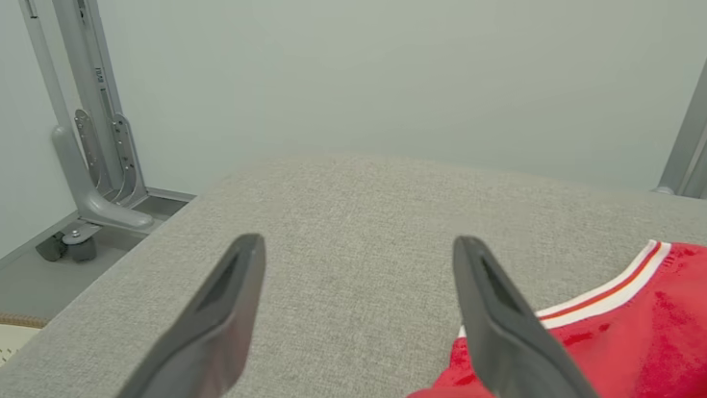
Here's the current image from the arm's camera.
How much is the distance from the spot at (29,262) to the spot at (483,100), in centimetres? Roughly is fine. approximately 87cm
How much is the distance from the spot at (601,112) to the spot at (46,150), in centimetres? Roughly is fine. approximately 91cm
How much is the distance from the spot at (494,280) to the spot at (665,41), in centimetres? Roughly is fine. approximately 69cm
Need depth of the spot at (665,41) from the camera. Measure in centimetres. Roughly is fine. approximately 62cm
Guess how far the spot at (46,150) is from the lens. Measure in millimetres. approximately 808mm
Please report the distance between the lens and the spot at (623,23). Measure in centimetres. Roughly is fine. approximately 62cm
